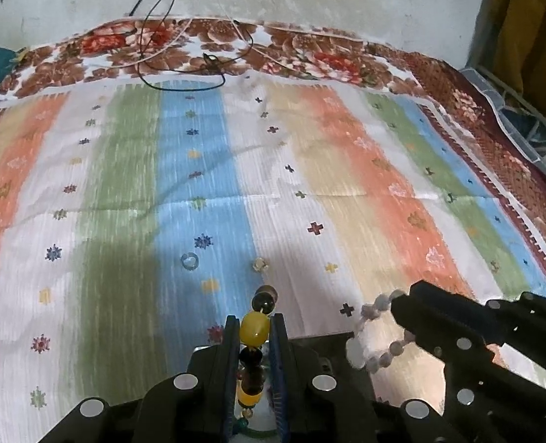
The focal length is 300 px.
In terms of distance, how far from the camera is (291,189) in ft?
1.42

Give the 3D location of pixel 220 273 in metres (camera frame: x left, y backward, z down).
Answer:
(0.058, -0.327, 0.057)

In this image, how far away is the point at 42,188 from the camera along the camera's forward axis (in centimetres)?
35.0

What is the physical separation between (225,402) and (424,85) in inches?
44.01

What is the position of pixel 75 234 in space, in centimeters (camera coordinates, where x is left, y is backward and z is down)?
(24.0, -31.4, 1.1)

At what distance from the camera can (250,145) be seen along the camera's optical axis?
19.20 inches

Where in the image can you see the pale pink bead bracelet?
(371, 337)

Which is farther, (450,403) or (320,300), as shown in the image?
(320,300)

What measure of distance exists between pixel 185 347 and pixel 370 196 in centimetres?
34.9

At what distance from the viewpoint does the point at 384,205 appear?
0.46 m

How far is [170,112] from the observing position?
0.52m

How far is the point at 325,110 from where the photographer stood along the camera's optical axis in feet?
2.09

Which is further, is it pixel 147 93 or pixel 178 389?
pixel 147 93

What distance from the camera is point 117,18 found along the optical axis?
2.258 ft

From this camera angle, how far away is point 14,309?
9.09 inches

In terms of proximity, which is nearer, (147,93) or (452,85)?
(147,93)

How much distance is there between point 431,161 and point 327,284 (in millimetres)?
452

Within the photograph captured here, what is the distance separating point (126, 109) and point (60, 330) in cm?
43.3
